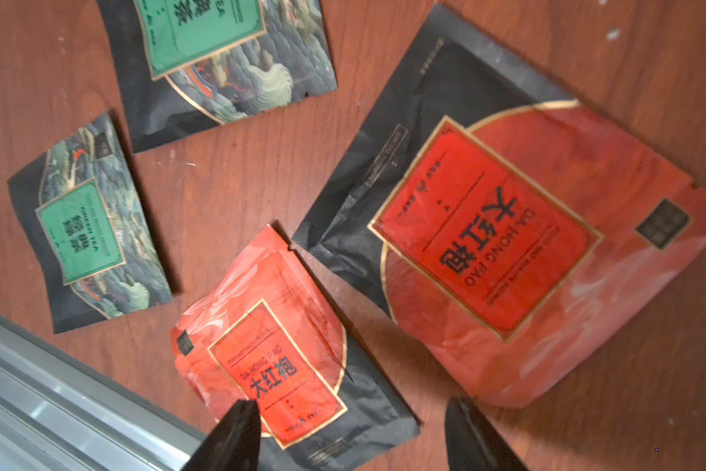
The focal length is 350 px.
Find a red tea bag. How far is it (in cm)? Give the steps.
Location: (492, 231)
Endpoints: (359, 132), (629, 318)
Span in pixels = √((629 − 359)² + (318 − 132)²) = 328 px
Real span ≈ 9.1 cm
Depth = focal length × real span ÷ span in pixels = 350 × 9.1 ÷ 328 = 9.7 cm
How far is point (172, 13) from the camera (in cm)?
12.3
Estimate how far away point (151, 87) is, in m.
0.132
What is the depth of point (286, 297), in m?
0.128
